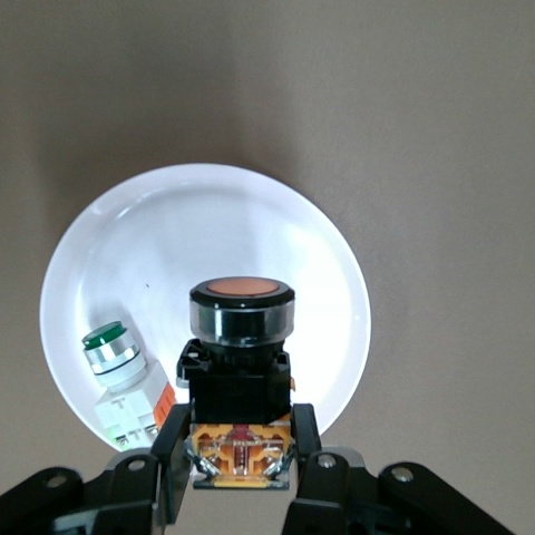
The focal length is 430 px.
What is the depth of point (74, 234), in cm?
23.2
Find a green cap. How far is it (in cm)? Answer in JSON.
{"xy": [104, 334], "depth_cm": 23.3}
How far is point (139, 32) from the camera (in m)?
0.224
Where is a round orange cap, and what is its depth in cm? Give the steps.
Position in the image: (242, 290)
Endpoints: (207, 286), (278, 286)
Span in pixels = 278 - 207 = 71 px
True span ≈ 2.4 cm
Distance = focal length · true span / span in pixels = 430 · 2.4 / 71 = 14.5 cm
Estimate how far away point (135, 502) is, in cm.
9.6
